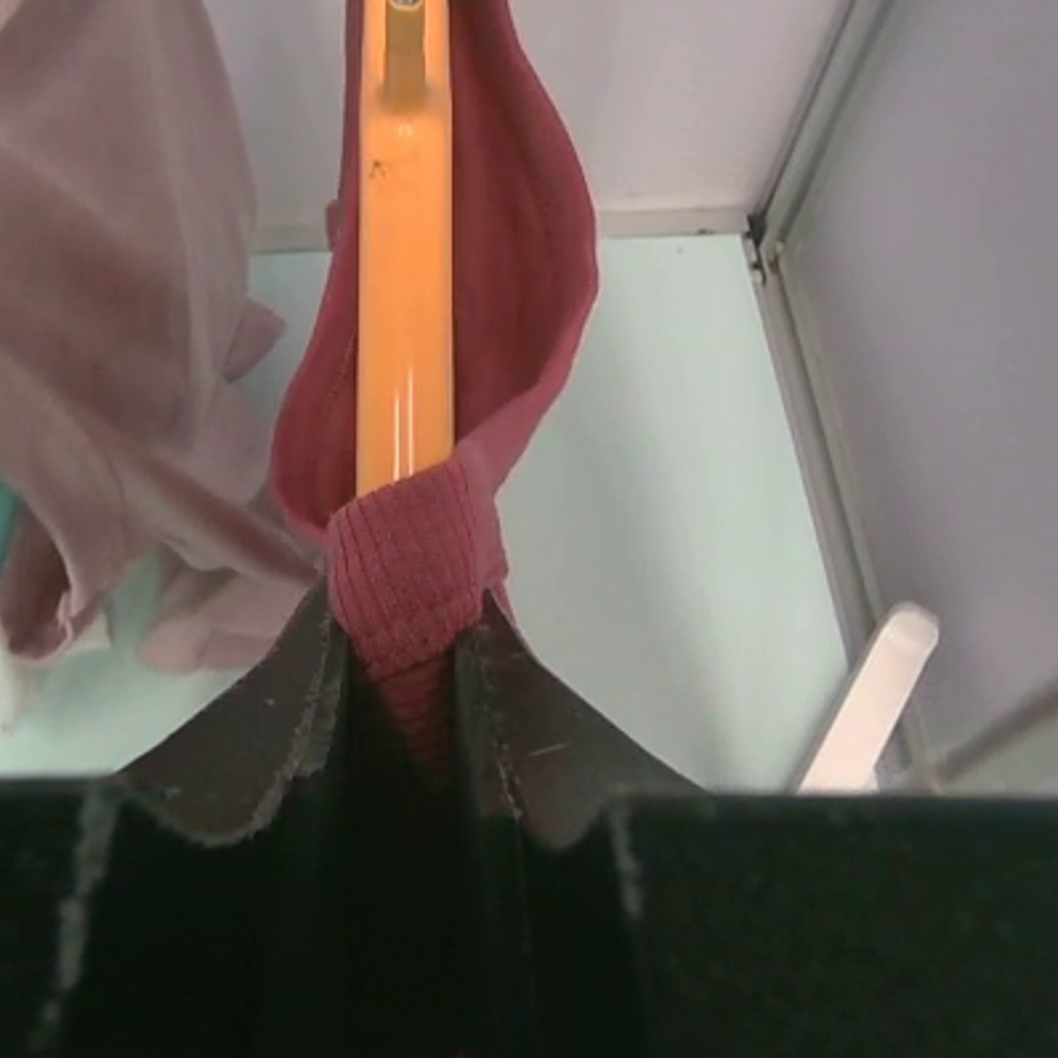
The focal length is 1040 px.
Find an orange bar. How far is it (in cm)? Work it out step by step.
Pixel: (405, 421)
Opposite edges: (360, 155), (450, 155)
Size in the image = 450 - 360 = 90 px
True size ≈ 1.1 cm
Distance = focal length · true size / size in the image = 1040 · 1.1 / 90 = 12.7 cm
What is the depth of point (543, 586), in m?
0.645
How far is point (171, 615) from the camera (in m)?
0.591
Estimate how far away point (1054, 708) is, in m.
0.265
